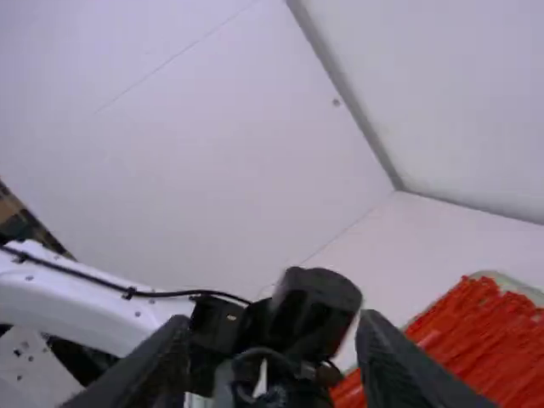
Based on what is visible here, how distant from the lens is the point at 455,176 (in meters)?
0.707

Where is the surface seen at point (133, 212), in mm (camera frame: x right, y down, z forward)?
(-334, 10, 797)

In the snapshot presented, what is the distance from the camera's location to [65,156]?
2.433 ft

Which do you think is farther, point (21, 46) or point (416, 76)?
point (21, 46)

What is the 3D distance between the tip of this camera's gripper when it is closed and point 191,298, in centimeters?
24.3

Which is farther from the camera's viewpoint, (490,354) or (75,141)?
(75,141)

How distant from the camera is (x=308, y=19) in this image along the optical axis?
2.632 ft

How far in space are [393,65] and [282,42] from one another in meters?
0.282

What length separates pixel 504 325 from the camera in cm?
43.5

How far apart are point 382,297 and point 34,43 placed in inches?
34.39

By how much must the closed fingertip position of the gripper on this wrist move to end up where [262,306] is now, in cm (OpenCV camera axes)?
(-1.1, 5.9, 22.3)

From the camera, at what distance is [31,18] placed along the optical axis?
684 mm

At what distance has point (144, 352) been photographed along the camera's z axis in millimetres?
70

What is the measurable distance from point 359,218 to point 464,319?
1.576 ft

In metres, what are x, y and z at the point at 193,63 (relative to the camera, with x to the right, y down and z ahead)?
(-0.184, -0.334, 0.765)

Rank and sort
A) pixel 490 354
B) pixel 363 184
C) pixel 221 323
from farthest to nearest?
1. pixel 363 184
2. pixel 490 354
3. pixel 221 323

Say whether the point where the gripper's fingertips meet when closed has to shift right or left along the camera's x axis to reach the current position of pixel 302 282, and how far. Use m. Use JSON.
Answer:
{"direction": "right", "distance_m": 0.023}

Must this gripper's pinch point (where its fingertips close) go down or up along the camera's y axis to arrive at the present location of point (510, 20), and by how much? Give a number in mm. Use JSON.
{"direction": "up", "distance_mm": 272}

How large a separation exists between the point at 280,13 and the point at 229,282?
682mm

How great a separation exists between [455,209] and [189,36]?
70.5cm

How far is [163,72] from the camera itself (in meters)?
0.755

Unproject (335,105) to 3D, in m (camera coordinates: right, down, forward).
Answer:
(0.161, -0.265, 0.863)

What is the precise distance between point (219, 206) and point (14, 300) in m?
0.578

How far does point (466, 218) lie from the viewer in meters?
0.669

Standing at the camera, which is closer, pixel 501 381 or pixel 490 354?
pixel 501 381

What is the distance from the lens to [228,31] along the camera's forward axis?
77.0cm

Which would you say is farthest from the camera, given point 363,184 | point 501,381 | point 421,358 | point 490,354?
point 363,184
